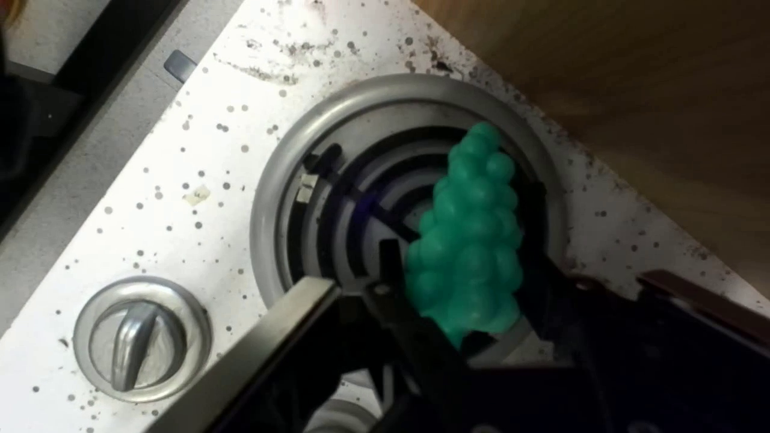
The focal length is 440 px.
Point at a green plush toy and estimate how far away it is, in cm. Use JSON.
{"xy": [464, 268], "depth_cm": 14.4}
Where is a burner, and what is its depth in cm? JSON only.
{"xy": [357, 164], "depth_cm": 18.2}
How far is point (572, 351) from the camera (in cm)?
10.5
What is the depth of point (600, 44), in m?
0.12
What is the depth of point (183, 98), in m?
0.18
